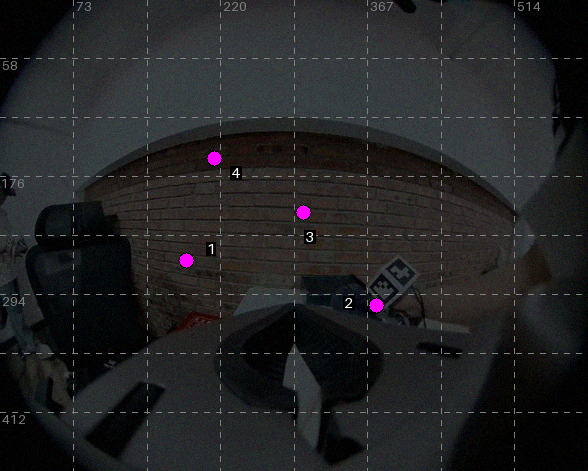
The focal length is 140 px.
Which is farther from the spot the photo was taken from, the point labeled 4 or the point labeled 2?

Of the two, the point labeled 4 and the point labeled 2, the farther is the point labeled 4.

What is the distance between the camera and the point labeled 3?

The range from the camera to the point labeled 3 is 579 millimeters.

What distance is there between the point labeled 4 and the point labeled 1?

Going straight from the point labeled 4 to the point labeled 1 covers 534 millimeters.

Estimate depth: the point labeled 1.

The point labeled 1 sits 618 millimeters from the camera.

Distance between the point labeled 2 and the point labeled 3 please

The segment joining the point labeled 2 and the point labeled 3 has a length of 429 millimeters.

